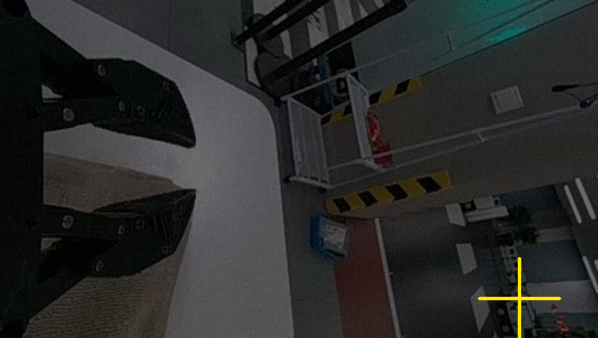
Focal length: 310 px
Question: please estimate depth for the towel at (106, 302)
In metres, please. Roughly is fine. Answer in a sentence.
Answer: The distance from the camera to the towel at (106, 302) is 0.2m.

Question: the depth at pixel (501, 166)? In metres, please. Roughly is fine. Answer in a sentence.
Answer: Along the camera's viewing axis, pixel (501, 166) is 1.5m out.

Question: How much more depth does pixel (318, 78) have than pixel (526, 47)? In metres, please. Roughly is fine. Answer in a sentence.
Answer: With pixel (526, 47) set to zero depth, pixel (318, 78) sits at 1.0m.

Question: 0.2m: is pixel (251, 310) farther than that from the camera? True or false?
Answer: true

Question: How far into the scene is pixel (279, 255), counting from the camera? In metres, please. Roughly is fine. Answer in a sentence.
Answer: Pixel (279, 255) is at a depth of 0.3m.

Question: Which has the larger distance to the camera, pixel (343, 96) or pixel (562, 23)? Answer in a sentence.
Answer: Of the two, pixel (343, 96) and pixel (562, 23), the farther is pixel (343, 96).

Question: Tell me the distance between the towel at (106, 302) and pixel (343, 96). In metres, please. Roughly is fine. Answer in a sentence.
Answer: The distance of the towel at (106, 302) from pixel (343, 96) is about 2.1m.

